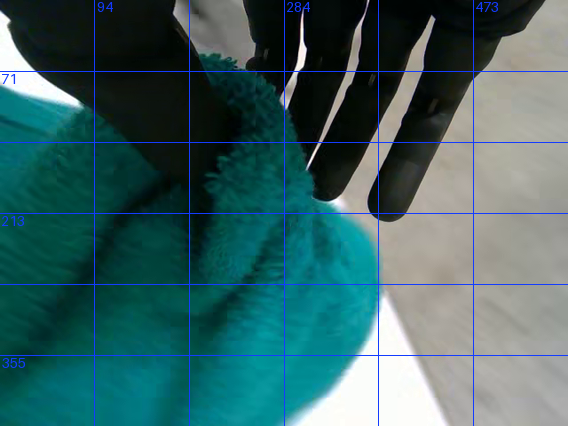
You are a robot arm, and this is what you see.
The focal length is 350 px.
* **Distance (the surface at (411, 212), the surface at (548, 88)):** 12.1 inches.
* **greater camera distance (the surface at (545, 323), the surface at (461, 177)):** The surface at (461, 177).
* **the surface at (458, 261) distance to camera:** 23.7 inches.
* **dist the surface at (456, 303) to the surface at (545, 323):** 4.8 inches.
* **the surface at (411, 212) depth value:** 26.2 inches.
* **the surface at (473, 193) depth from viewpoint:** 24.2 inches.
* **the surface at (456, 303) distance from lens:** 23.1 inches.
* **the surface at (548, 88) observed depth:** 23.3 inches.
